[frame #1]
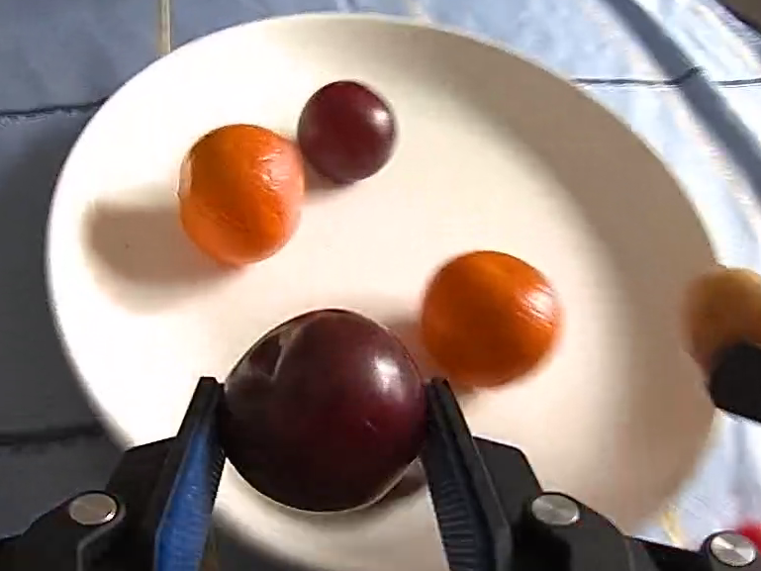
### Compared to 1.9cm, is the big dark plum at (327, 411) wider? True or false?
True.

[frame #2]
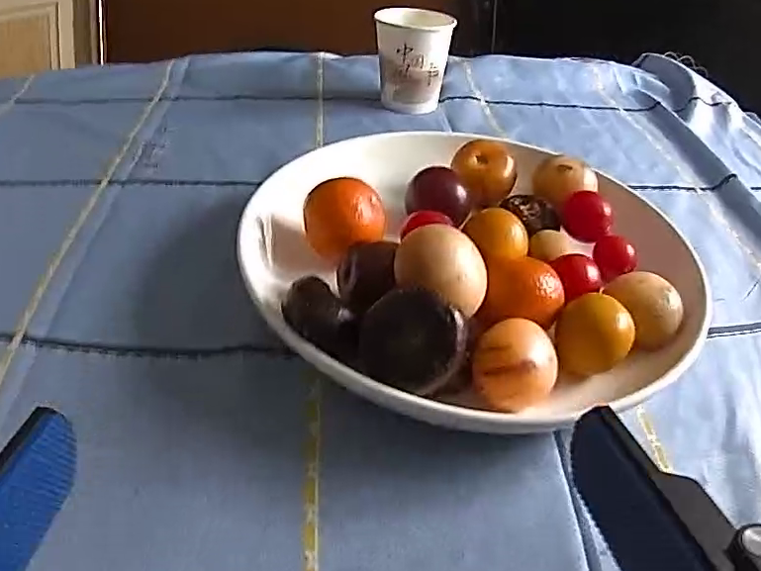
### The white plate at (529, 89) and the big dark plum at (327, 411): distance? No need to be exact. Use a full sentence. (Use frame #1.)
From the white plate at (529, 89) to the big dark plum at (327, 411) it is 23cm.

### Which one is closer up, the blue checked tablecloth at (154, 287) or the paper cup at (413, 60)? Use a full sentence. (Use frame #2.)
Measured from the camera, the closer of the blue checked tablecloth at (154, 287) and the paper cup at (413, 60) is the blue checked tablecloth.

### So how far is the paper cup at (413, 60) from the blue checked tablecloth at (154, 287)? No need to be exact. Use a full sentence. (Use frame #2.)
The paper cup at (413, 60) and the blue checked tablecloth at (154, 287) are 30cm apart.

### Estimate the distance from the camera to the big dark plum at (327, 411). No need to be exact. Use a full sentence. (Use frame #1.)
In camera coordinates, the big dark plum at (327, 411) has a depth of 10cm.

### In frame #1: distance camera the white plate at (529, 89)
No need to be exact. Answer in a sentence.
The distance from the camera to the white plate at (529, 89) comes out to 28cm.

